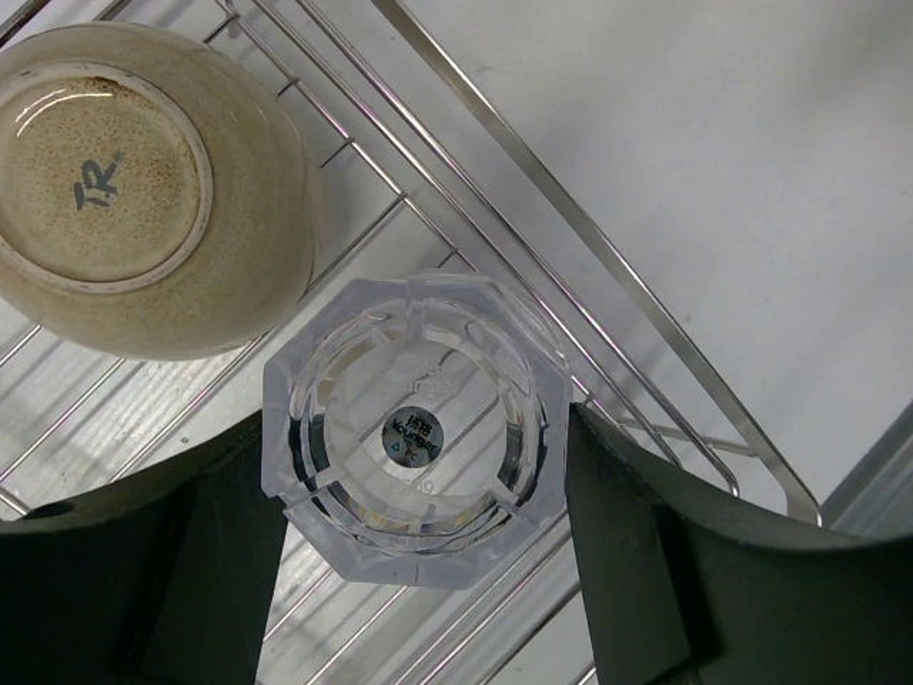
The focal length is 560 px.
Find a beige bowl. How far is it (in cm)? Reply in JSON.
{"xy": [160, 189], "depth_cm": 15.2}
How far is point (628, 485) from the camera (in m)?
0.092
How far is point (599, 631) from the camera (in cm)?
11.1
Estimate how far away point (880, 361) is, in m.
0.303
